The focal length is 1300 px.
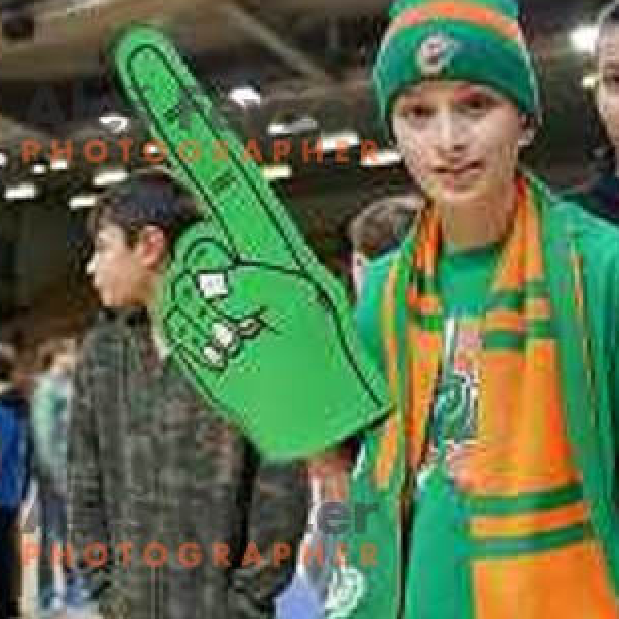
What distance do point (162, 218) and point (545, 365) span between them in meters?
0.55

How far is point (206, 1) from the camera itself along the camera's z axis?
165 centimetres

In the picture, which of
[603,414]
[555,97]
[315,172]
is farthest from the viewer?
[315,172]

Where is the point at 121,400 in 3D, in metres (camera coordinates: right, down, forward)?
(-0.21, 0.10, 1.48)

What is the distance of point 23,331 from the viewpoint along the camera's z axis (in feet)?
5.98

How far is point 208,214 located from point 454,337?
42 cm

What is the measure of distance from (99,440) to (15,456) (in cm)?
47

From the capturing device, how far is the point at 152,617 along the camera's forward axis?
1.41 meters

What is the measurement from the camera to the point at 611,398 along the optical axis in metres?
1.09

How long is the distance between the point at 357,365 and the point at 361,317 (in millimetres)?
51

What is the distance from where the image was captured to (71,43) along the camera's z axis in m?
1.72

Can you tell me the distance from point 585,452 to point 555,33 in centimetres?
50

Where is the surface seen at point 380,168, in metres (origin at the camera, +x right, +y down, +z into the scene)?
(0.08, -0.16, 1.45)

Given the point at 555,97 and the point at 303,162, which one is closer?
the point at 555,97

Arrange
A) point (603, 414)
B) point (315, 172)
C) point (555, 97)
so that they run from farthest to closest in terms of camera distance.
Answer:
point (315, 172) > point (555, 97) > point (603, 414)

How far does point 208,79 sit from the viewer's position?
162cm

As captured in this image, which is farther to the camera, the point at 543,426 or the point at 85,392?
the point at 85,392

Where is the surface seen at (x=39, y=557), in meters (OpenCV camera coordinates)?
(-0.37, 0.34, 1.78)

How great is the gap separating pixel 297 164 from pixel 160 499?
0.44m

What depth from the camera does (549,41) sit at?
136 centimetres

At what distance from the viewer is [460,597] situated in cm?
115

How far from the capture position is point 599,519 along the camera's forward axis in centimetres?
111

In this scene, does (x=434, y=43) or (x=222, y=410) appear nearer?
(x=434, y=43)
